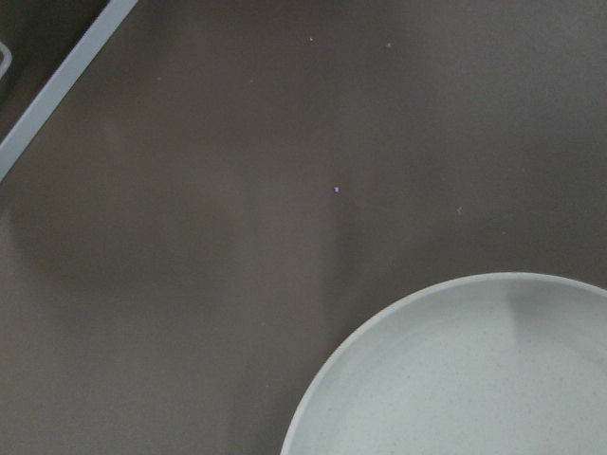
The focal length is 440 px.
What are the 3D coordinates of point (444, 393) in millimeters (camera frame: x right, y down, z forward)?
(65, 76, 205)

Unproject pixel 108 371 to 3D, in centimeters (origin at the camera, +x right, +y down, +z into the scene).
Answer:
(-9.6, 6.9, 21.6)

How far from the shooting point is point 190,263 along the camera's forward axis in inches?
8.61

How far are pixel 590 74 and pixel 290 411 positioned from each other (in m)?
0.222

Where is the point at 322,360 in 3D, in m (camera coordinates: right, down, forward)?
(0.009, 0.063, 0.212)

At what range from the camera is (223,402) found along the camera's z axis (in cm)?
21.2

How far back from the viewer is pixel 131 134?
0.225 meters

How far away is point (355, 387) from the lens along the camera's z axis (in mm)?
203

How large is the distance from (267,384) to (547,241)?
151mm

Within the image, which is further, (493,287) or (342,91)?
(342,91)

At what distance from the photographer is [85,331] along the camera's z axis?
0.218 m

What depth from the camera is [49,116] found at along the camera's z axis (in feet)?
0.742

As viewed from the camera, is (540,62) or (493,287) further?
(540,62)

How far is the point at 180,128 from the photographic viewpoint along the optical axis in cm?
22.4

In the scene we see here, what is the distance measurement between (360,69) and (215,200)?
99 mm

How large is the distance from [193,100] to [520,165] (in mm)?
166

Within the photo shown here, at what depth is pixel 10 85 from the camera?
0.736ft

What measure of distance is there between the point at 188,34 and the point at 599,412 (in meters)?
0.271

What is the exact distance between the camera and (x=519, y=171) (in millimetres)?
215

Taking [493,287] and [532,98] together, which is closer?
[493,287]

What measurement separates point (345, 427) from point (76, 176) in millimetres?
181
